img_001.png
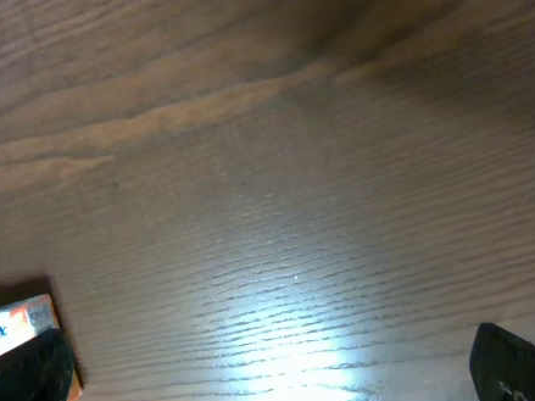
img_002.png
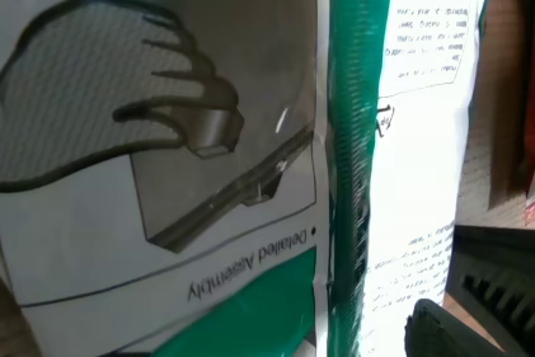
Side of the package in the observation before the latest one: left.
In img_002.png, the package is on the left.
